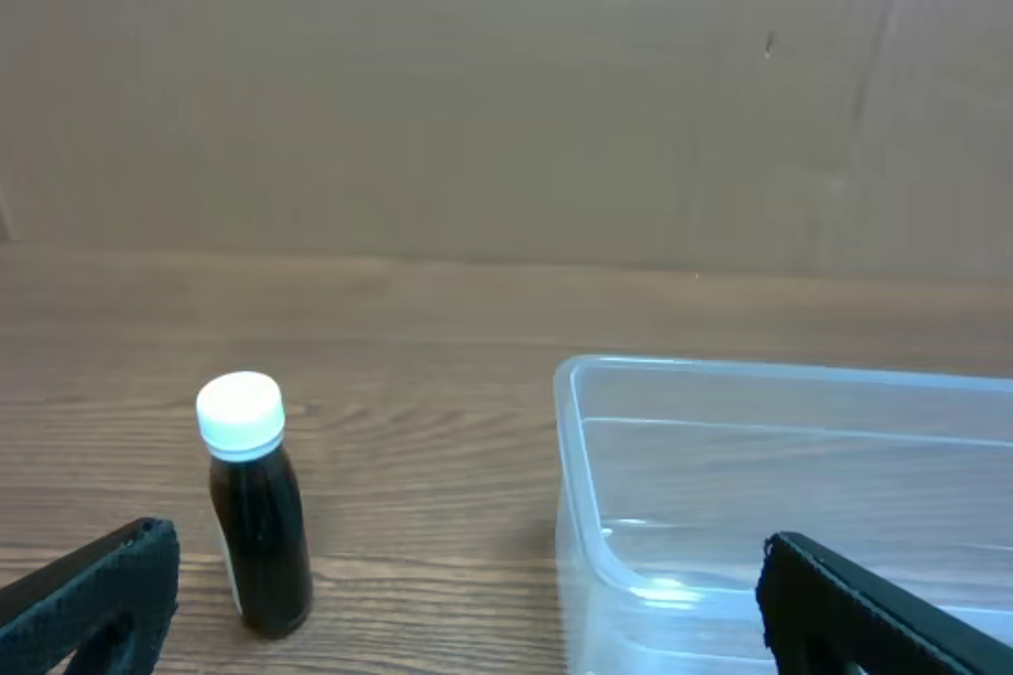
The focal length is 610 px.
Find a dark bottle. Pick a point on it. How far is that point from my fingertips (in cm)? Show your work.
Where the fingertips would meet: at (462, 555), depth ≈ 9.5 cm
Dark bottle: at (242, 413), depth ≈ 21.4 cm
Forward = object depth − fingertip depth = 21.4 − 9.5 = 11.9 cm
Right of the fingertips ≈ -7.8 cm
Down from the fingertips ≈ -0.8 cm
Total distance = √(forward² + right² + down²) = √(11.9² + (-7.8)² + (-0.8)²) = 14.3 cm
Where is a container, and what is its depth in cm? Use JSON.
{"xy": [901, 465], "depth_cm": 28.4}
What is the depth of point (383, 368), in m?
0.441
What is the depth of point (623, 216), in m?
0.611
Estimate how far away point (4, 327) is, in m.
0.465
